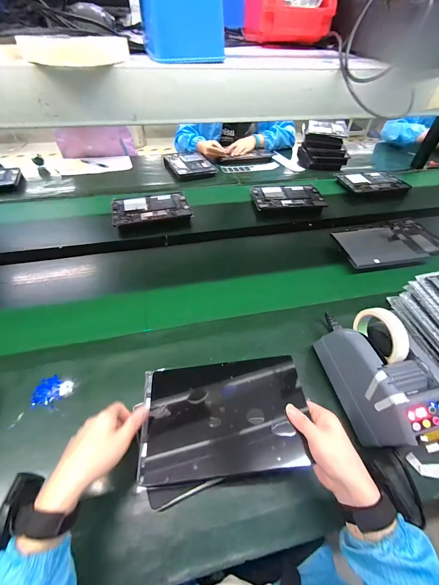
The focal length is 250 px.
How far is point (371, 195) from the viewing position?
3.373 ft

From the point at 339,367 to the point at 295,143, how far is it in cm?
130.3

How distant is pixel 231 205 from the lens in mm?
925

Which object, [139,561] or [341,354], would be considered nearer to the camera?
[139,561]

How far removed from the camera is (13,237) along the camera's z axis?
0.936 m

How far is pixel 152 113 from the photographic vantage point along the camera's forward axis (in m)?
0.265

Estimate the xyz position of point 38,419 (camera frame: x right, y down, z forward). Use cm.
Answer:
(-32.8, 23.0, 46.7)

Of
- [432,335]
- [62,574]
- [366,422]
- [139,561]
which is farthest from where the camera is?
[432,335]

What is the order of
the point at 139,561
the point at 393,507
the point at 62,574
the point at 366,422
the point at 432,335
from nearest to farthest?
1. the point at 62,574
2. the point at 393,507
3. the point at 139,561
4. the point at 366,422
5. the point at 432,335

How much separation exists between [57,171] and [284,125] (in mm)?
1126

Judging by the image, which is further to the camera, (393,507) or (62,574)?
(393,507)

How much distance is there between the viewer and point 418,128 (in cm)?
129.3

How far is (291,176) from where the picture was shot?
118.1 centimetres

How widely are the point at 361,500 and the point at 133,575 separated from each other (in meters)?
0.315

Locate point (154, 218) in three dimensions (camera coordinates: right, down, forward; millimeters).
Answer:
(-216, -247, 840)

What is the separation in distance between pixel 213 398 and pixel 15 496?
2.116 ft

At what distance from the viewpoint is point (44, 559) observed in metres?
0.267

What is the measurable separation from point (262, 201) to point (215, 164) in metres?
0.384

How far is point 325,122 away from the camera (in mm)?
1194

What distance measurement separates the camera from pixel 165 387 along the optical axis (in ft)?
2.888

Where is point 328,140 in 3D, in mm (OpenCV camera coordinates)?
(478, -670, 1102)

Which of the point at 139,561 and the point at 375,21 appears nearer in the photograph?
the point at 375,21

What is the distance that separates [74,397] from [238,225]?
28.92 inches
